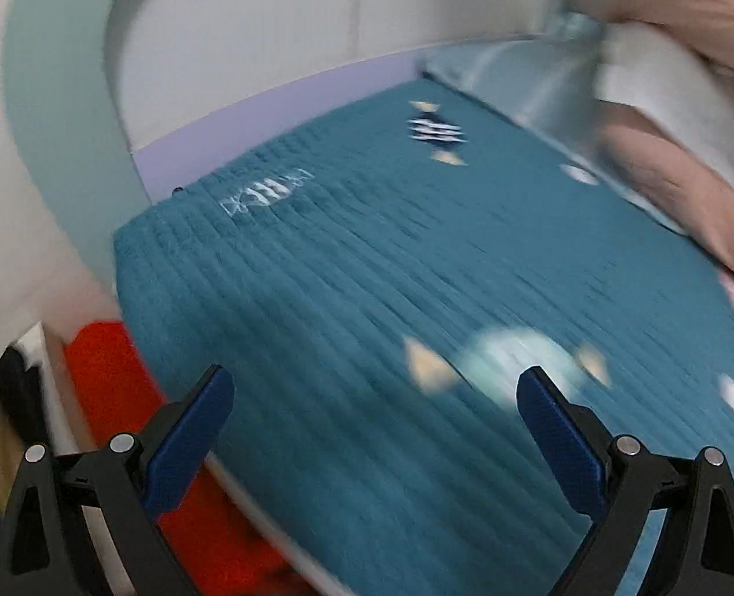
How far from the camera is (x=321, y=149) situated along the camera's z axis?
363 millimetres

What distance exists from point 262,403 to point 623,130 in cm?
48.2

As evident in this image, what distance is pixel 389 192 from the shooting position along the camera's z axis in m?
0.335

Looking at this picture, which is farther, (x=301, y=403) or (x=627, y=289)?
(x=627, y=289)

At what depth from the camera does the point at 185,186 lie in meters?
0.307

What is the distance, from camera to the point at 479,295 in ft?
0.893

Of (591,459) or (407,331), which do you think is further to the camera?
(407,331)

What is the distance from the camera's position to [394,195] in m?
0.334

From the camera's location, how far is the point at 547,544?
0.525 feet

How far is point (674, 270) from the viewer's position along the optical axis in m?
0.297

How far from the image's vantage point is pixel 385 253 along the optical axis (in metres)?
0.292

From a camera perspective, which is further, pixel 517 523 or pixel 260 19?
pixel 260 19

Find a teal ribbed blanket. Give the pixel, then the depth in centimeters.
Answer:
(376, 273), 27.9 centimeters

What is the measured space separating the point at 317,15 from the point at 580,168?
390 millimetres

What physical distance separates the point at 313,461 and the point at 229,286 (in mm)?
143

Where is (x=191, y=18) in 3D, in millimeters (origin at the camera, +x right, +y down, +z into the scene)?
(-160, -243, 214)

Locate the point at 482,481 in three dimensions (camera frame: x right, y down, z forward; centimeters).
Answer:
(6.9, 11.3, 18.9)

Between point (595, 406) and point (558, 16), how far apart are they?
0.998 metres
